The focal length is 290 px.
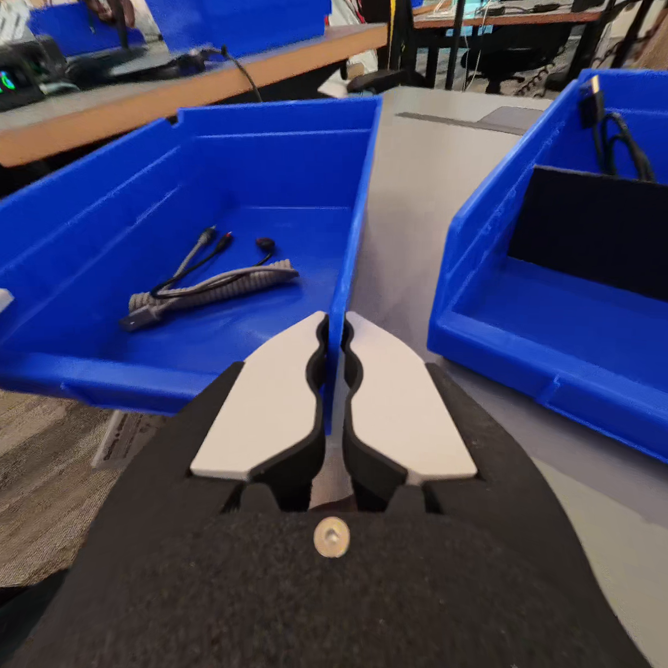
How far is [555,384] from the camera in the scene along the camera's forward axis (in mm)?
135

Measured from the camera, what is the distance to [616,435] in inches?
5.35

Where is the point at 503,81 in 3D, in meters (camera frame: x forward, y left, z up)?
(2.241, -1.300, 1.933)

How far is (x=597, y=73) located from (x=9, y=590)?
0.736 m

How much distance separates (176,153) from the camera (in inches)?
11.35

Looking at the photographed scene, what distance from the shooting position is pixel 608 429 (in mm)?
137

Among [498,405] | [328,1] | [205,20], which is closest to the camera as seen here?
[498,405]

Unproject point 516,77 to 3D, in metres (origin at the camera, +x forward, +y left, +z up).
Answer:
(2.138, -1.336, 1.879)

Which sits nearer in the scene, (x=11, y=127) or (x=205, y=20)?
(x=11, y=127)

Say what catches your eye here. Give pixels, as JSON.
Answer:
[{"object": "black cable", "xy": [640, 162]}]

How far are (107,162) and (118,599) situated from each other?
11.53 inches

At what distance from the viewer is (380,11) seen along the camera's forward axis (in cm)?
108.1

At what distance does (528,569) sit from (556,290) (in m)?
0.248

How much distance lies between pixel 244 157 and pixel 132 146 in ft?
0.340

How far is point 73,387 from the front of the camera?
14.3 cm

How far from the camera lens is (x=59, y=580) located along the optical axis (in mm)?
178

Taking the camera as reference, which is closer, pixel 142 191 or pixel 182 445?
pixel 182 445

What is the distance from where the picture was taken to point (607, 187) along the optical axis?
0.190 m
